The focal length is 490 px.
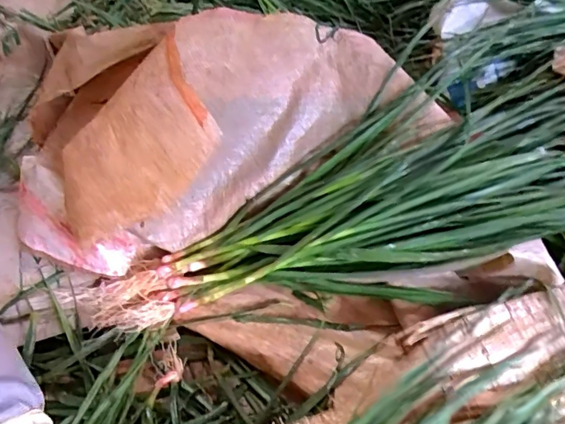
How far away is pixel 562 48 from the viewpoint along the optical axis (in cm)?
80.9

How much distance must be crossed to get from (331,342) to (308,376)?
0.053m

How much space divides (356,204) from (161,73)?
0.963 ft

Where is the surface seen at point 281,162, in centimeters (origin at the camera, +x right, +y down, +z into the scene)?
(-0.1, -6.7, 66.9)

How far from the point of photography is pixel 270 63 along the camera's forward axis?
2.122 ft

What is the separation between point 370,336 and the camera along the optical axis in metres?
0.627

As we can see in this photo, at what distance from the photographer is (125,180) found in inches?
20.03

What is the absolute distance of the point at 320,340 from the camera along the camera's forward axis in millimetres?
603

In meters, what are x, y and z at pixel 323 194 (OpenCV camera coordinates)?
(0.054, -0.023, 0.648)

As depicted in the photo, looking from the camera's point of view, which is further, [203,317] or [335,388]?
[203,317]

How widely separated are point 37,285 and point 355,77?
1.660ft

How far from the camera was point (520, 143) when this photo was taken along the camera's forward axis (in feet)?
2.112

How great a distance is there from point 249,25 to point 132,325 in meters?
0.394

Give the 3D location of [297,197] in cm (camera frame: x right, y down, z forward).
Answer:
(2.0, -1.9, 65.1)

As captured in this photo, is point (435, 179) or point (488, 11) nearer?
point (435, 179)

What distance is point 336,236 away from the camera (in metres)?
0.610

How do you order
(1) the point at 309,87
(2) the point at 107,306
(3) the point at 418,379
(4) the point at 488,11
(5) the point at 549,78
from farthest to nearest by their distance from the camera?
(4) the point at 488,11 > (5) the point at 549,78 > (1) the point at 309,87 > (2) the point at 107,306 > (3) the point at 418,379

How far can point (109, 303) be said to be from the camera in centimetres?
61.5

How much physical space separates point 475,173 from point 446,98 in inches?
13.18

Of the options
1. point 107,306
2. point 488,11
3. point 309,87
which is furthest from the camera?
point 488,11

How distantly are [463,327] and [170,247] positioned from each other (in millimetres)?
382

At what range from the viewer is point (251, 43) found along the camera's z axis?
2.003ft
